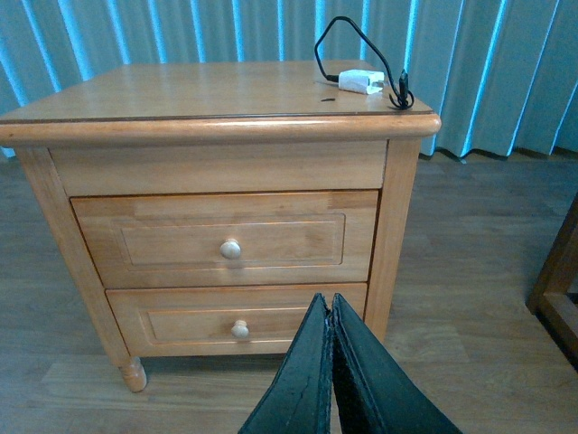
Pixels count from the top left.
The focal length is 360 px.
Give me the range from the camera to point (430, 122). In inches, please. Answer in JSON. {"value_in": 14.8}
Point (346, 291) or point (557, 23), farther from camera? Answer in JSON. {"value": "point (557, 23)"}
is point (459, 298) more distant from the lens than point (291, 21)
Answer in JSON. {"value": false}
